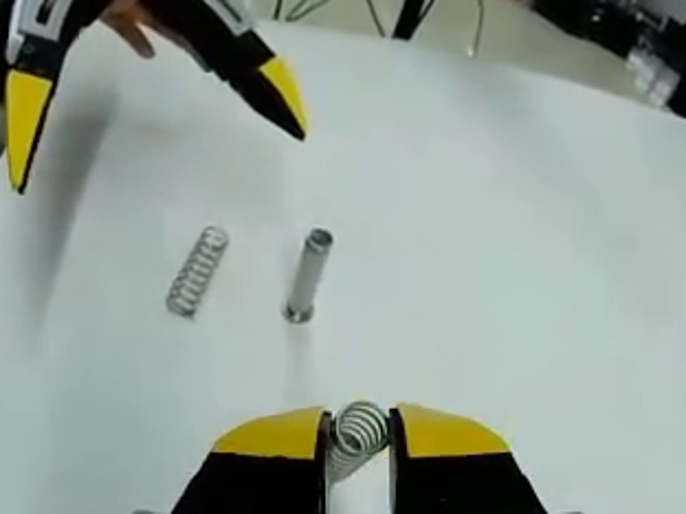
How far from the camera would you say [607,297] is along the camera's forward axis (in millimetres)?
310

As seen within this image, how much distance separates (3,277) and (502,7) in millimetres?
4513

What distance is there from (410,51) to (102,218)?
416 millimetres

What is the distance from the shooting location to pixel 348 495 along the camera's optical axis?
0.183m

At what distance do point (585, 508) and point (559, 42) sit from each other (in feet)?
14.648

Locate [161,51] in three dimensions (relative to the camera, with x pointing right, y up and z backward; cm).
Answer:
(-17.4, 19.2, -38.8)

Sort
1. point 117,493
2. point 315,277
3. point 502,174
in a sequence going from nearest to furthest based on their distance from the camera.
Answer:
1. point 117,493
2. point 315,277
3. point 502,174

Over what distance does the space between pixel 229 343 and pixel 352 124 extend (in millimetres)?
229

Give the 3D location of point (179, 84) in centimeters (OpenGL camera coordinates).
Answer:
(-13.9, 14.3, -35.7)

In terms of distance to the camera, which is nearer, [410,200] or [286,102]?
[286,102]

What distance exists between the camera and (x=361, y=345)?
237 mm

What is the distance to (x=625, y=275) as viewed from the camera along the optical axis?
1.092 ft

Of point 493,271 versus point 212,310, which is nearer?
point 212,310

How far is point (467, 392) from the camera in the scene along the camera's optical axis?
23.2cm

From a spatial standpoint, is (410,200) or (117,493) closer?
(117,493)

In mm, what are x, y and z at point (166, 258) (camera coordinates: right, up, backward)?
(-96, -2, -241)

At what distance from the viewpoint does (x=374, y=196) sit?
1.052ft

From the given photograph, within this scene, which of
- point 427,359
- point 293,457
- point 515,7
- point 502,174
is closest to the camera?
point 293,457

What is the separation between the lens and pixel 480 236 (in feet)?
1.048

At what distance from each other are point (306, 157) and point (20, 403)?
24.7 centimetres

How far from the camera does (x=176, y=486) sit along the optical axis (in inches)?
6.57

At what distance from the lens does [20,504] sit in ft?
0.450

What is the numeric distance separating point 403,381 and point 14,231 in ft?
0.760
